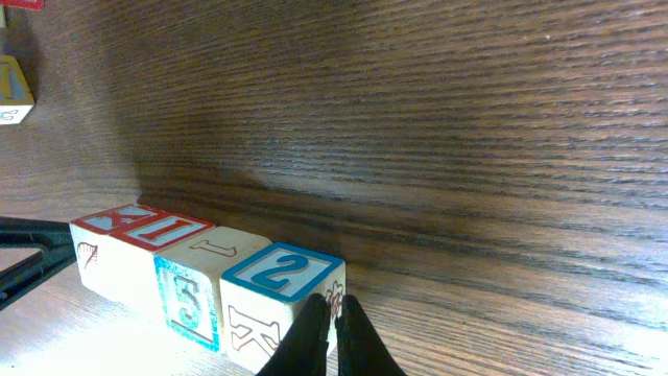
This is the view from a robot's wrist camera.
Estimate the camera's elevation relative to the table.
3.6 in
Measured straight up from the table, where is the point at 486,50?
0.0 in
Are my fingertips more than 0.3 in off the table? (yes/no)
yes
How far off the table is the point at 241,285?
1.3 in
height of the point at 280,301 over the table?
1.3 in
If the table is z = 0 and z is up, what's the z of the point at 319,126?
0.0 in
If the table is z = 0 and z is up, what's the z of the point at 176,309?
1.3 in
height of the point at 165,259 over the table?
1.3 in
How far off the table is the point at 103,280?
1.3 in
